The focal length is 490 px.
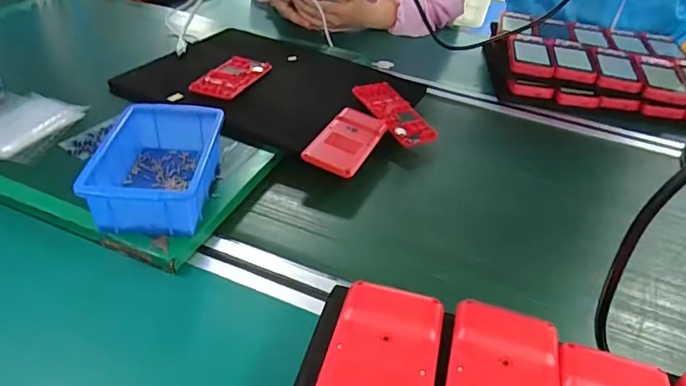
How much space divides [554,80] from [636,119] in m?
0.137

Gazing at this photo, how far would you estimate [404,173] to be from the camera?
0.576 meters

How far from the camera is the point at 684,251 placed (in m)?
0.494

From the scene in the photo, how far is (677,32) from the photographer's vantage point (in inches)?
37.06

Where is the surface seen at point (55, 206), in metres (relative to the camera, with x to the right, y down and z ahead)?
(-0.275, 0.013, 0.466)

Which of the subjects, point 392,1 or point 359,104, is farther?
point 392,1

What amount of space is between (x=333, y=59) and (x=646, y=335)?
1.723 ft

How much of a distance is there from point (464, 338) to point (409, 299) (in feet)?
0.130

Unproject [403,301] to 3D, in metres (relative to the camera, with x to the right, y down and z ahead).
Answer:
(0.038, 0.068, 0.305)

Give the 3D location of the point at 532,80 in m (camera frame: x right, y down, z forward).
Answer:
(0.289, -0.172, 0.741)

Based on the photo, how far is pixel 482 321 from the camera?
0.983ft

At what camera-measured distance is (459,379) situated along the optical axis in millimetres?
272

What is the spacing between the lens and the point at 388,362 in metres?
0.275

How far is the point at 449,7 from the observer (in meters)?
0.991

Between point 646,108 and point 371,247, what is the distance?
1.735 feet

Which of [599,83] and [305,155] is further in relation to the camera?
[599,83]

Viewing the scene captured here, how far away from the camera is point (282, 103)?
623mm

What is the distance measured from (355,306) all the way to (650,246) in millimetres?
355

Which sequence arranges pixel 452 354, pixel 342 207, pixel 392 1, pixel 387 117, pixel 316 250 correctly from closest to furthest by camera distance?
pixel 452 354 → pixel 316 250 → pixel 342 207 → pixel 387 117 → pixel 392 1

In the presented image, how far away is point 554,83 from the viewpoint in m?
0.737

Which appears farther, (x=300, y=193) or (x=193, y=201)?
(x=300, y=193)

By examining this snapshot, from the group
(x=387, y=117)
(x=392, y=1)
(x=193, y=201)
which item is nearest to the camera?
(x=193, y=201)

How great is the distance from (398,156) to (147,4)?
0.625 meters
